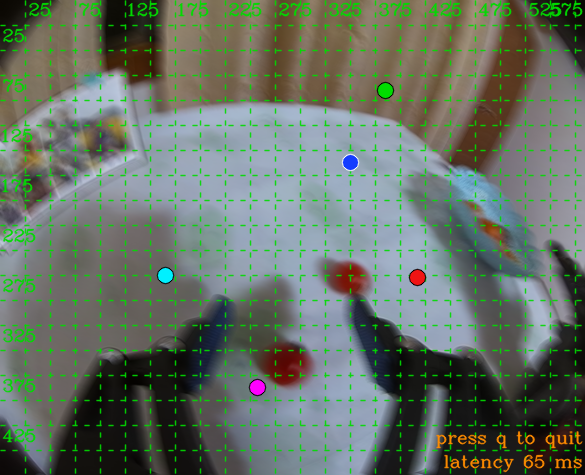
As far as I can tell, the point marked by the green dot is 24.4 inches from the camera.
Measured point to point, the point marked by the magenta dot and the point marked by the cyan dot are 4.5 inches apart.
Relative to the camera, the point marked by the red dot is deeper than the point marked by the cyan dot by 1.4 inches.
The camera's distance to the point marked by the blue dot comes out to 12.2 inches.
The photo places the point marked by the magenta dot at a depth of 4.9 inches.
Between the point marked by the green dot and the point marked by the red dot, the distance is 29.2 inches.
